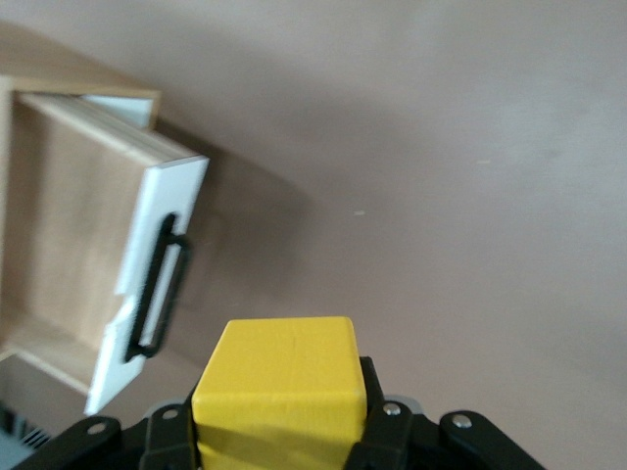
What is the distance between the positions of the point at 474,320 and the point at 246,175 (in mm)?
349

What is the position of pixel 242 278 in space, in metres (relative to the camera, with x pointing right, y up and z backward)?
(-0.109, -0.062, -0.561)

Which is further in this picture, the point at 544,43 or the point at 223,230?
the point at 223,230

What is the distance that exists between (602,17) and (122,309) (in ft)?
1.812

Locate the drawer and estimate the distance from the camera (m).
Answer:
(69, 225), 0.453 m

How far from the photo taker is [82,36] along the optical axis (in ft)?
1.736

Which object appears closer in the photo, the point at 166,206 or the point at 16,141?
the point at 166,206

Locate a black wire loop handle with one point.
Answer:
(158, 288)

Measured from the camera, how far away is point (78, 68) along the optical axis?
1.486 feet

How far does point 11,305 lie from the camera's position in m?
0.511

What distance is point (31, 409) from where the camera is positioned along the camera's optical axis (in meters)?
0.828

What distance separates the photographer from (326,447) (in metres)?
0.121

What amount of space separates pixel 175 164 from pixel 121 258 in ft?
0.568

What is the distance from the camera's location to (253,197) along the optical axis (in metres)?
0.517

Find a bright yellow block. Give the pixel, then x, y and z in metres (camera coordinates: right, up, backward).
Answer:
[279,387], at (-0.012, -0.048, -0.120)

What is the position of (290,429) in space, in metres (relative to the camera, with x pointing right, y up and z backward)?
(-0.008, -0.061, -0.119)

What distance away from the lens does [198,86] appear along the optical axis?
0.497 m

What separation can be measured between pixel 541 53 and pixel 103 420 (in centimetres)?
45.8

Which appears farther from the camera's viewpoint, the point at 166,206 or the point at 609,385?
the point at 609,385

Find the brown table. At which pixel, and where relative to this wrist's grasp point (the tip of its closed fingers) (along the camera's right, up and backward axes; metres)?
[441,176], offset (0.156, 0.129, -0.273)

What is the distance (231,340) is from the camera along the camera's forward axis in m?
0.149
